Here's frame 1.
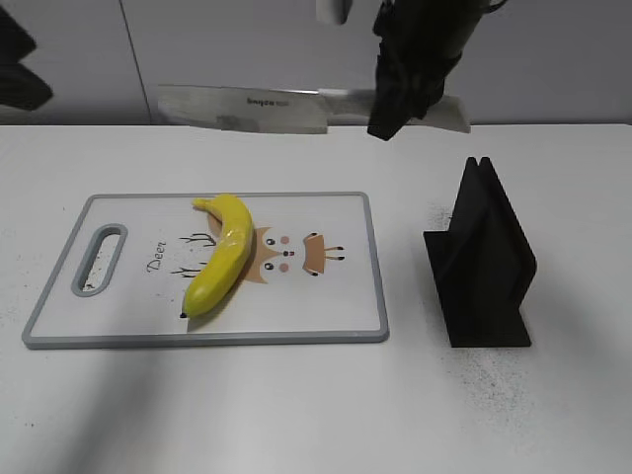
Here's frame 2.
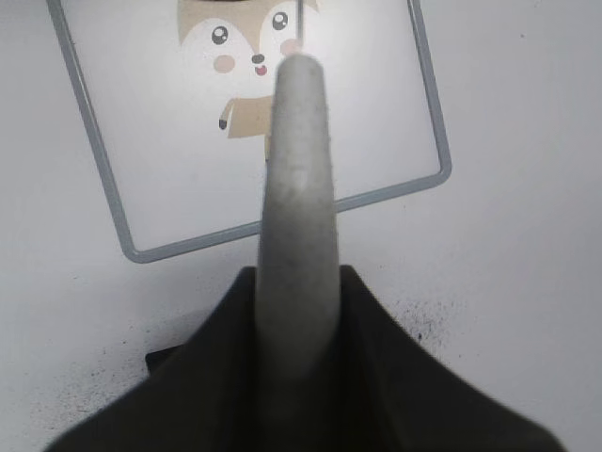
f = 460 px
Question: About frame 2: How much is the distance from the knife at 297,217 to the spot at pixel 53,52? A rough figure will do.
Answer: Looks like 10 in.

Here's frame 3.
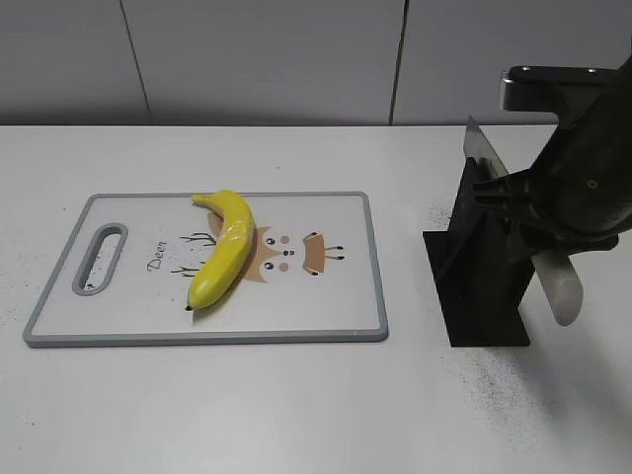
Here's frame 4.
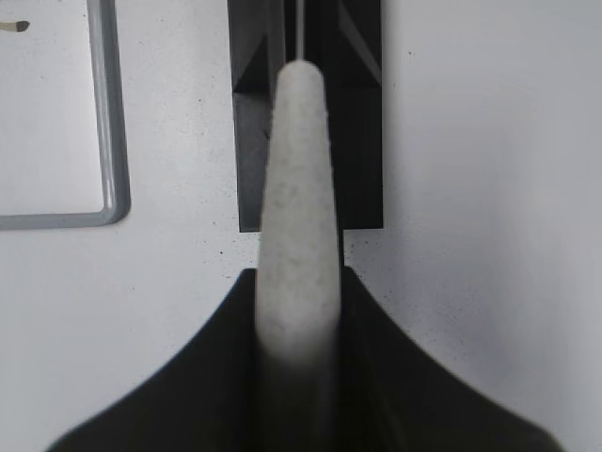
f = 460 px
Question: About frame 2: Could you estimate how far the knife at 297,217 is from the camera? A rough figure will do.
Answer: It's about 4 in away.

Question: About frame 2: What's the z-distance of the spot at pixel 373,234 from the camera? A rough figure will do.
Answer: Around 13 in.

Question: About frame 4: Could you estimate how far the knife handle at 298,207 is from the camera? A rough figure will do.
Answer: I'd say 4 in.

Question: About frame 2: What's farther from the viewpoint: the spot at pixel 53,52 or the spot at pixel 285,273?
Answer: It's the spot at pixel 53,52.

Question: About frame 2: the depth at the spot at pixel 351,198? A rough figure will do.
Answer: Close to 12 in.

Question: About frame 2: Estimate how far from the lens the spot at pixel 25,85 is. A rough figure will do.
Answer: About 11 in.

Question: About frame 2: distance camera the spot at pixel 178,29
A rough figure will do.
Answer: 11 in or so.

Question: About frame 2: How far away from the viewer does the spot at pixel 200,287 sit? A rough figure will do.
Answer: It's roughly 12 in from the lens.

